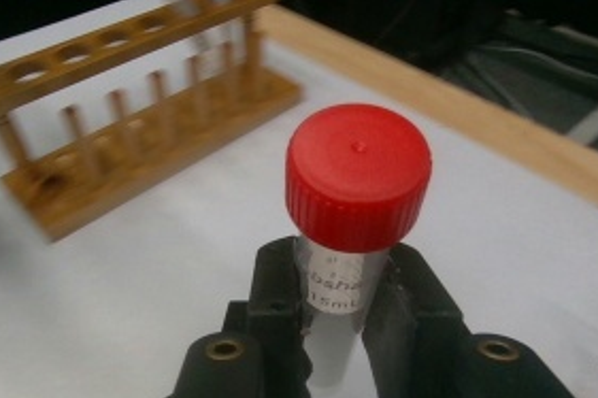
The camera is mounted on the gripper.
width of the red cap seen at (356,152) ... 1.9 cm
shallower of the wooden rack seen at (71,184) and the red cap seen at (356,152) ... the red cap
